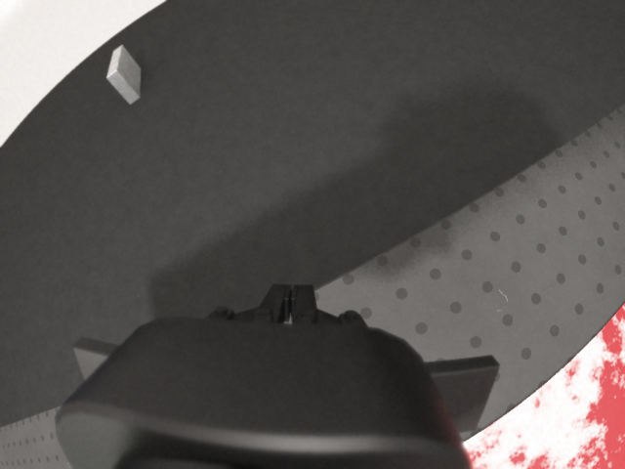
Query: From this vantage point, how far off is the point at (194, 82)? No need to be exact.
Result: 1554mm
Query: Which has the lower depth value, the point at (344, 299) or the point at (390, 17)?
Result: The point at (344, 299)
Query: What distance separates the point at (222, 258) from the camera? No need to be exact.
Result: 1018mm
Query: Tell me the distance from the camera to the point at (583, 90). No need to be exact.
Result: 925mm
Query: How far back from the lens is the point at (403, 156)? No need to be exact.
Result: 1004mm
Query: Say how far the point at (222, 258) is from the point at (344, 299). No need to be exact.
Result: 897mm
